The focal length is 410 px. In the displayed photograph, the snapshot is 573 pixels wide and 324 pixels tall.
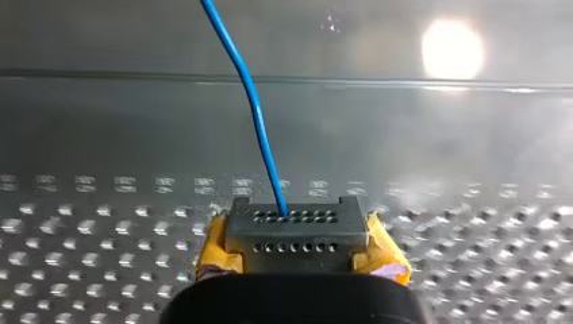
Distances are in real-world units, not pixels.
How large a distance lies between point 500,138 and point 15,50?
0.774ft

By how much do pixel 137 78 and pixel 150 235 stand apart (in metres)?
0.083

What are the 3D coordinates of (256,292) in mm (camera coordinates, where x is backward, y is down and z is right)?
(-79, 23, -6)

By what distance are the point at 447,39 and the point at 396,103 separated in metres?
0.036

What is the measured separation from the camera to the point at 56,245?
0.221 meters

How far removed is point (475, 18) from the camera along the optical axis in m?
0.186

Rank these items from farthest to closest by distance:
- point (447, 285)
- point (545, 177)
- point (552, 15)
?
1. point (447, 285)
2. point (545, 177)
3. point (552, 15)

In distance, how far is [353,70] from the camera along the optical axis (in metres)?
0.193

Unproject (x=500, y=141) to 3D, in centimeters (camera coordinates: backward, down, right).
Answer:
(-20.6, -1.6, 10.7)

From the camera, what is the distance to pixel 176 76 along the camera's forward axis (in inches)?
7.57

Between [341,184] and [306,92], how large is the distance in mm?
51

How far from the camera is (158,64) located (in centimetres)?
19.0

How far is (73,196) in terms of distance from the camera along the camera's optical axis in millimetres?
211

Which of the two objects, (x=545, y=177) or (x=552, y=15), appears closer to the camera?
(x=552, y=15)

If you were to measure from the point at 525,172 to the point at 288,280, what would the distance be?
0.180 metres

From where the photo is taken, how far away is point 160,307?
23.5 centimetres

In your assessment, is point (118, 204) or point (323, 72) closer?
point (323, 72)

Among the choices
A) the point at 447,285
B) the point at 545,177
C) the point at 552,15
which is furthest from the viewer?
the point at 447,285

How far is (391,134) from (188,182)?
106 millimetres

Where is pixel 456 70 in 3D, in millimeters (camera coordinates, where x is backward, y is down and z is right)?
(-193, -49, 79)

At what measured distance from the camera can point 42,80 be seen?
192 mm

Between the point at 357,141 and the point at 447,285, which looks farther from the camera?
the point at 447,285

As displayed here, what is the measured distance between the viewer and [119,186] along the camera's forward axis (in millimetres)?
210
